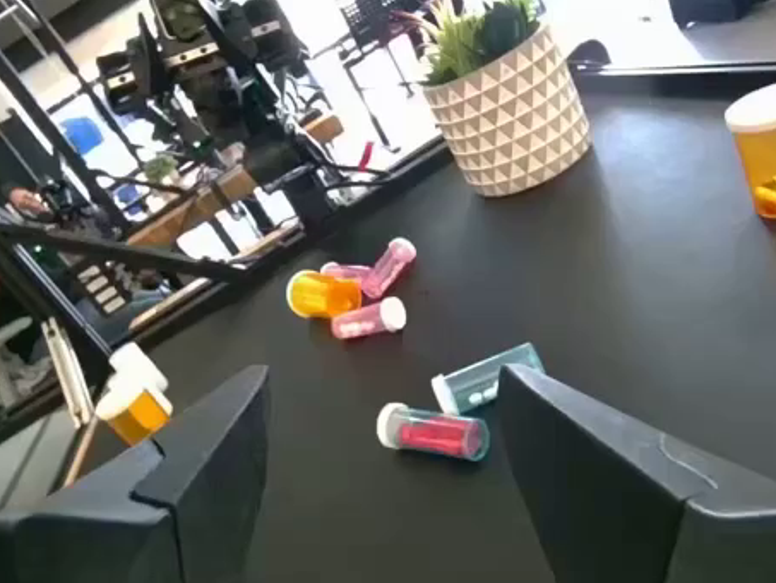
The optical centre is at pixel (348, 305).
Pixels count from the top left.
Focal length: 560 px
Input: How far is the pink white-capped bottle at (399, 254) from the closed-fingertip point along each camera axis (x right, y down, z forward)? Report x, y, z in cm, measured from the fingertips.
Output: (4.2, -6.6, 43.2)
